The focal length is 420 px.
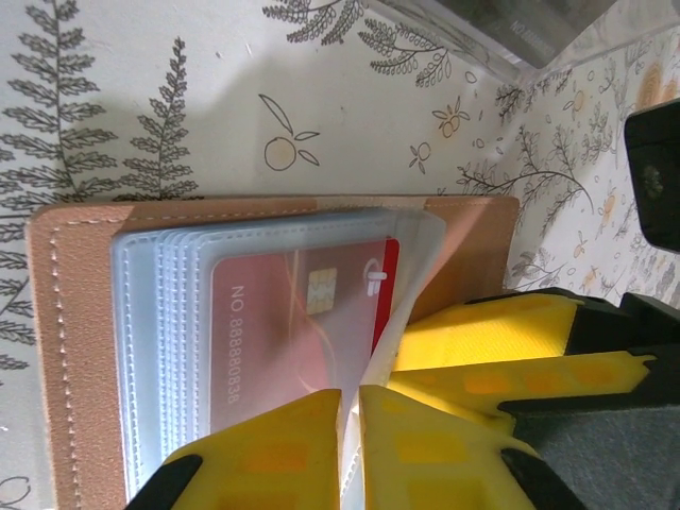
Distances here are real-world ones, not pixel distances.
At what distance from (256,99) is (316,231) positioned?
0.032m

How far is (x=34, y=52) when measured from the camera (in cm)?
6.5

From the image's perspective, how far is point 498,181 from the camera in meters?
0.163

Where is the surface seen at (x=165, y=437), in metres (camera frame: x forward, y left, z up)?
(0.088, 0.038, -0.039)

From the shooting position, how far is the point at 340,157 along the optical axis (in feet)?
0.360

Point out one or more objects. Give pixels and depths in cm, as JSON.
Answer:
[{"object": "red card", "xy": [287, 329], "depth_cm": 9.4}]

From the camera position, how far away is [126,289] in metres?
0.078

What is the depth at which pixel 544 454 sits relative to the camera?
8.2 centimetres

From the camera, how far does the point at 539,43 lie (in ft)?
0.424

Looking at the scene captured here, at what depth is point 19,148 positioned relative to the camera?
0.067 meters

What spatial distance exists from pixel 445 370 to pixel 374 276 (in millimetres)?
30

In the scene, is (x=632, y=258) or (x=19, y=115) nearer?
(x=19, y=115)

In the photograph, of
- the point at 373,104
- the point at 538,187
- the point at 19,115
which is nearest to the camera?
the point at 19,115

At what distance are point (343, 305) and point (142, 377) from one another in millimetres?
48

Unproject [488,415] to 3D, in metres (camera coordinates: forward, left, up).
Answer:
(0.085, -0.030, -0.033)

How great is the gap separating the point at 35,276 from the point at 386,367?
0.082 metres

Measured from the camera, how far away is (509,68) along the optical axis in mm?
143

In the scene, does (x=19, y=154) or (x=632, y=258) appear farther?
(x=632, y=258)
